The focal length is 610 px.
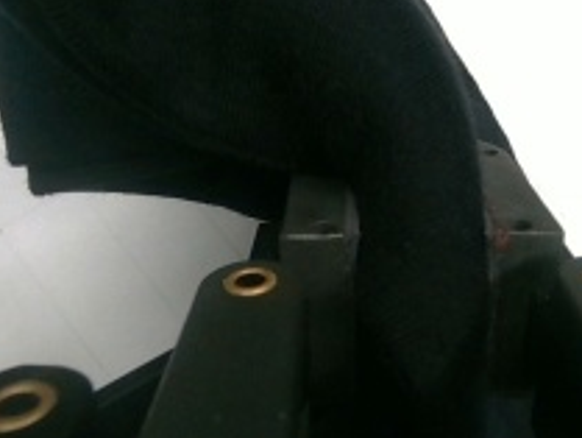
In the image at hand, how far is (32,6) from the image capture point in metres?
0.098

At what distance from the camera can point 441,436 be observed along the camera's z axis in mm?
82

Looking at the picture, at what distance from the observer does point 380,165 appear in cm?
8.9

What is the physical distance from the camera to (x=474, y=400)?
0.082 metres

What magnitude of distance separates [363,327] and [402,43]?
4.2 centimetres

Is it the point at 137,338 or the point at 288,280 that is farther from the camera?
the point at 137,338

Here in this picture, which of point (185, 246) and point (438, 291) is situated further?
point (185, 246)

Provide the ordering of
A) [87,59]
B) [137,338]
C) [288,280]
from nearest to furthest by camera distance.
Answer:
[288,280], [87,59], [137,338]

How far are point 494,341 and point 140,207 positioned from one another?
17.2 centimetres

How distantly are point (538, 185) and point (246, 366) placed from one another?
0.220 metres

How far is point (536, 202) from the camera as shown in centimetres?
8.9

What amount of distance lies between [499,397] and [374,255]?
2.8cm

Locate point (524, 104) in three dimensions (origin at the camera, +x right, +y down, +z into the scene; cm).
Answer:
(10.5, -5.1, 26.1)

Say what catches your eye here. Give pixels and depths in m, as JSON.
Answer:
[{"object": "fabric", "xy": [388, 143], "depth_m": 0.088}]

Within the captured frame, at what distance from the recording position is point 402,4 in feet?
0.287

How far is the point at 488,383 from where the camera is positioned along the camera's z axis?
0.275 ft

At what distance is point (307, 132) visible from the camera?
9.9 cm

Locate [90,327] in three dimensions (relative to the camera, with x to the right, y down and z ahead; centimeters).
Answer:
(-6.8, 3.8, 21.8)
